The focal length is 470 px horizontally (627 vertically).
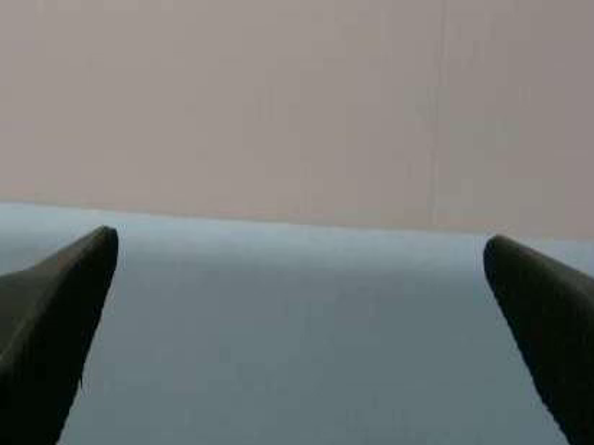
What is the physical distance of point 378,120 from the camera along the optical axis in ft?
2.362

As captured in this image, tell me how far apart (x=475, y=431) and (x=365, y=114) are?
380 millimetres

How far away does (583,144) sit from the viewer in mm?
709

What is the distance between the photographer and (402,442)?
26.95 inches

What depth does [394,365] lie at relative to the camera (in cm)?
67.4

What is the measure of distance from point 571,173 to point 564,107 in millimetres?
73

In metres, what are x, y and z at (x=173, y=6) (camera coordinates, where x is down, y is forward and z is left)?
(-0.250, 0.719, 0.191)

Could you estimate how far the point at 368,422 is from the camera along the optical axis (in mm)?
686

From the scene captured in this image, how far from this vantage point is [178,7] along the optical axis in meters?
0.718

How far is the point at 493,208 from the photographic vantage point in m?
0.724

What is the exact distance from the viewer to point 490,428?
67.4 centimetres

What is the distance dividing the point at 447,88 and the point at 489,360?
0.980 ft

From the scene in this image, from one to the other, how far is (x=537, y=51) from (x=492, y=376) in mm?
352

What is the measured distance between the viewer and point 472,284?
2.154 feet

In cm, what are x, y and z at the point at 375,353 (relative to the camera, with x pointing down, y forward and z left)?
(14.2, 67.4, -11.1)

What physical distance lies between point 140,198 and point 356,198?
0.351m

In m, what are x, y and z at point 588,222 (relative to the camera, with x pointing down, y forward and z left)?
(0.001, 0.720, -0.429)

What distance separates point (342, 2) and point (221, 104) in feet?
0.702
